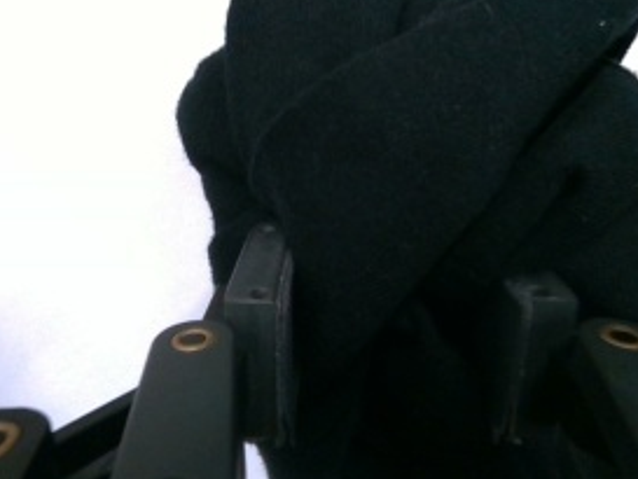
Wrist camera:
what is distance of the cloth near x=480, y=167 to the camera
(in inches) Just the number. 3.0
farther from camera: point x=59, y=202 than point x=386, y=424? Yes.
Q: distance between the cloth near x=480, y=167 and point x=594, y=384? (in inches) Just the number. 1.3
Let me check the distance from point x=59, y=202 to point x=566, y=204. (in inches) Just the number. 9.1
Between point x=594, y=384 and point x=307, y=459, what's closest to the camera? point x=594, y=384
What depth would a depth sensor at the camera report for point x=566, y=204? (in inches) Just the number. 3.1
